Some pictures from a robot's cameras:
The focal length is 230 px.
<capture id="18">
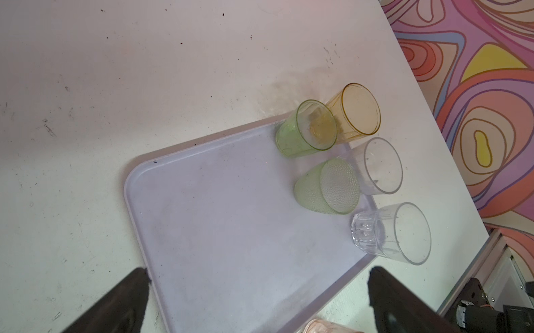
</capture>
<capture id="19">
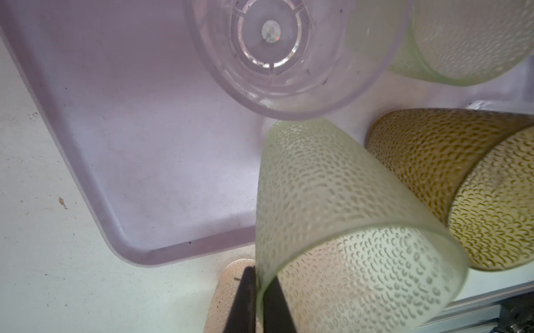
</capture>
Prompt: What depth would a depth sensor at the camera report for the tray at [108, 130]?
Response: 0.165 meters

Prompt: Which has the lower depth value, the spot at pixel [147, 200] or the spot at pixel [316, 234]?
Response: the spot at pixel [316, 234]

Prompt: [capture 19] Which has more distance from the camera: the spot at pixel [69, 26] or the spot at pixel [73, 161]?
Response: the spot at pixel [73, 161]

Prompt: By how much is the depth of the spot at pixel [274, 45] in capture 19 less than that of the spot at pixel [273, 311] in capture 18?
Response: 0.160 meters

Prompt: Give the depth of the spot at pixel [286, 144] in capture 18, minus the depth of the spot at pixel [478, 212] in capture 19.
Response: 0.196 meters

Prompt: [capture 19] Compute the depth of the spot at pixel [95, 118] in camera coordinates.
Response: 0.161 meters

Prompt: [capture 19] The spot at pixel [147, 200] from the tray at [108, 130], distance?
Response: 0.061 meters

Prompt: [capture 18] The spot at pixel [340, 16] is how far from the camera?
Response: 0.551 meters

